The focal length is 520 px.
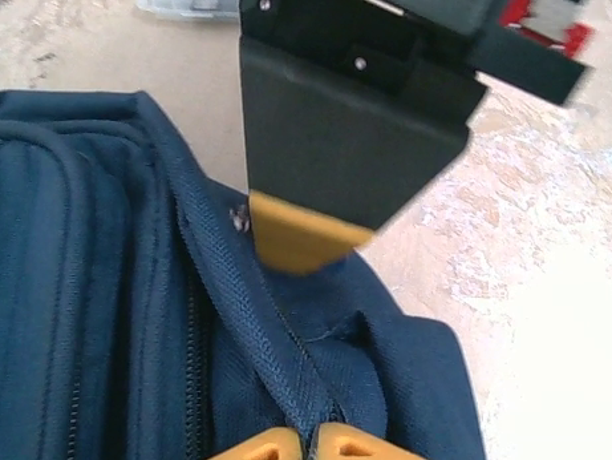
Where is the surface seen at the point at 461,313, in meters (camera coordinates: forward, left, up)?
(0.240, -0.072, -0.039)

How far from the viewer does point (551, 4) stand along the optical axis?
9.7cm

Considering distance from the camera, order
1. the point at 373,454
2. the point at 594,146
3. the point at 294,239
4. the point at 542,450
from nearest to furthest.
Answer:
the point at 373,454
the point at 294,239
the point at 542,450
the point at 594,146

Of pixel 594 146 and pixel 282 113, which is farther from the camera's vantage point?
pixel 594 146

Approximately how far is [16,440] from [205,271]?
0.056 metres

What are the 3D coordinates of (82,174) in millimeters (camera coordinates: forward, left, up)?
(143, 62, 15)

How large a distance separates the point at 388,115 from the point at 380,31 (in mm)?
18

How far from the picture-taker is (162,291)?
0.420 ft

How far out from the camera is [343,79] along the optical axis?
0.122m

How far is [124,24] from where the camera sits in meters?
0.349

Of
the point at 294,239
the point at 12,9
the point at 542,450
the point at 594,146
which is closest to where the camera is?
the point at 294,239

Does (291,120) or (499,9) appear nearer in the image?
(499,9)

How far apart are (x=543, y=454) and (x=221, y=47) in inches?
11.27

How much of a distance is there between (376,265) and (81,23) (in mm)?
261

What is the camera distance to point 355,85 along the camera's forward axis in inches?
4.82

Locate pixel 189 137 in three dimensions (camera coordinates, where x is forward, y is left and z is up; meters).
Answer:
(0.299, 0.067, 0.052)

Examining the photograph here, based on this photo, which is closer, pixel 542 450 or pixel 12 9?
pixel 542 450

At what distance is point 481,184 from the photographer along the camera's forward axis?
27.3 centimetres

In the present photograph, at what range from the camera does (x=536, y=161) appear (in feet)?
0.913

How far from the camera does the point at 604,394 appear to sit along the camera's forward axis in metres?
0.218

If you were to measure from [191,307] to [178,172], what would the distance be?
3.4 centimetres

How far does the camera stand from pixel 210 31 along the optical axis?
0.341 meters
